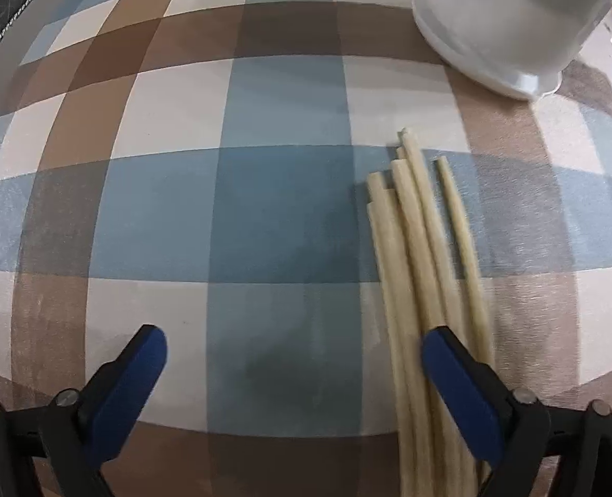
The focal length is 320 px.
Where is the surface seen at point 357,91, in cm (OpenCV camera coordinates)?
(2.8, -8.2, 15.4)

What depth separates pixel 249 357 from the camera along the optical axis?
0.122 metres

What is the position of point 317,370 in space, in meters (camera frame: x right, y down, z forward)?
(0.005, 0.049, 0.121)

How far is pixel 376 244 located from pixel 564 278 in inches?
4.38

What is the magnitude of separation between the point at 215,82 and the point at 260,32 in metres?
0.050

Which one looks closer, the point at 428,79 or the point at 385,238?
the point at 385,238

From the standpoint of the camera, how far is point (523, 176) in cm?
14.4

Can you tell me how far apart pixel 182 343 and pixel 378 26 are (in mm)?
216

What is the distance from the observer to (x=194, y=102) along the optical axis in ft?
0.498

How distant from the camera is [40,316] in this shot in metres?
0.122

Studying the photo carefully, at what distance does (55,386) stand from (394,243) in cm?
17.9

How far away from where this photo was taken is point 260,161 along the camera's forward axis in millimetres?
143

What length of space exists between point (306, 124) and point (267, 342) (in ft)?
0.336

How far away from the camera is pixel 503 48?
0.121 m

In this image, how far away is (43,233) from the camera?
13.3 cm

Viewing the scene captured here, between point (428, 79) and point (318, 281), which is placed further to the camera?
point (428, 79)

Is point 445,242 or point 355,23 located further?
point 355,23

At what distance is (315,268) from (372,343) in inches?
1.53

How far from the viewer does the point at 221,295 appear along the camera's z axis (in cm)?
12.8

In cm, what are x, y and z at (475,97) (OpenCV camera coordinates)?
(10.2, -8.9, 15.6)

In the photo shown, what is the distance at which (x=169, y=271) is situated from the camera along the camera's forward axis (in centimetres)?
13.0
